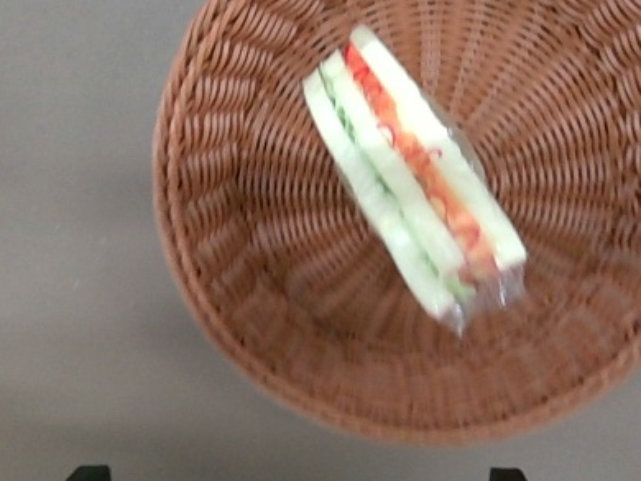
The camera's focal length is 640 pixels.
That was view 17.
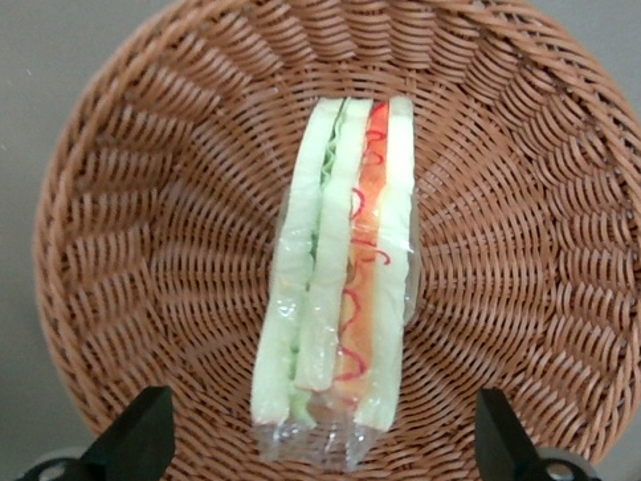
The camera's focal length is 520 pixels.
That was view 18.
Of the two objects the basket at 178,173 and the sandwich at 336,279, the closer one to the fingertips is the sandwich.
